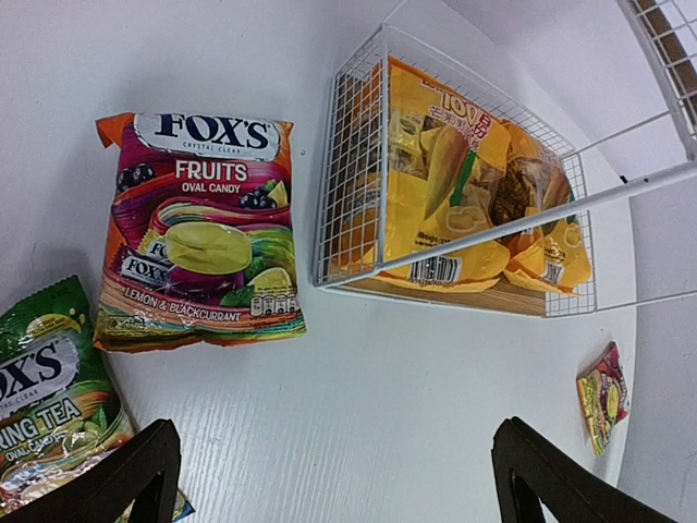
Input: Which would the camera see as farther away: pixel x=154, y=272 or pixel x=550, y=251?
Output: pixel x=550, y=251
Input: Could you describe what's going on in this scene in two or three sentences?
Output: Bags of Fox's candy lie on a white surface, with one at the lower left, one near the upper left and another farther away at the right. A white wire basket holds yellow packages with pictures of fruit on them. Two dark gripper fingers poke in from the bottom of the view.
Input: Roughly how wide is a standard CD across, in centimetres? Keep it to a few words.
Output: About 12 centimetres
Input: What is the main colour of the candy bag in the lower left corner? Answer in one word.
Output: Green
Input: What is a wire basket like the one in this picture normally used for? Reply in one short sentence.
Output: It is used to hold and display or store items.
